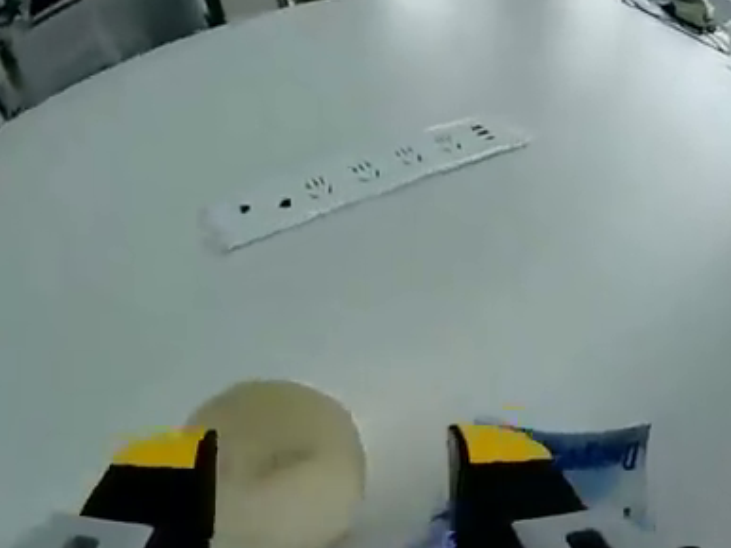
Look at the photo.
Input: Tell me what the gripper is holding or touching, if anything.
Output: Nothing clearly held between the fingers
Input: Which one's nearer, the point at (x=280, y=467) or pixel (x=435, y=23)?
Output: The point at (x=280, y=467) is closer to the camera.
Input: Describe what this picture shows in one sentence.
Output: A gripper with yellow-and-black fingers is over a white table with a built-in strip of power sockets, a round beige object and a blue-and-white packet-like item.
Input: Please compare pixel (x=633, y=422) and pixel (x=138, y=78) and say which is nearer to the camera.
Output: Pretty sure it's pixel (x=633, y=422).
